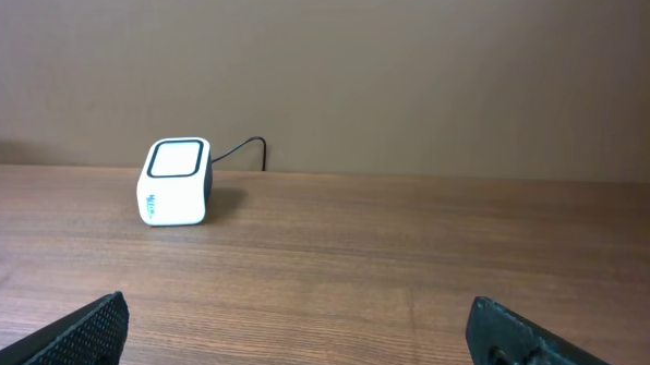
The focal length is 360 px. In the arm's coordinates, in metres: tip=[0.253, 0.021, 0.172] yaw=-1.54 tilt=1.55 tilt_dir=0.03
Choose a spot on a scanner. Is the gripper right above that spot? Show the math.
Scanner: at (177, 181)
Where the gripper would land: below the picture
Error right in the picture ≈ -0.161 m
Error up in the picture ≈ 0.351 m
Picture right, in the arm's axes = (cos(yaw), sin(yaw)) = (cos(-1.54), sin(-1.54)) = (0.031, -1.000)
Picture up, in the arm's axes = (-sin(yaw), cos(yaw)) = (1.000, 0.031)
Move = error right × picture right + error up × picture up = -0.161 × (0.031, -1.000) + 0.351 × (1.000, 0.031) = (0.346, 0.172) m
New position = tip + move = (0.253, 0.021) + (0.346, 0.172) = (0.599, 0.193) m
Distance to move = √(0.346² + 0.172²) = 0.386 m
Lined up (within 0.02 m)? 0.386 ≥ 0.02, so no
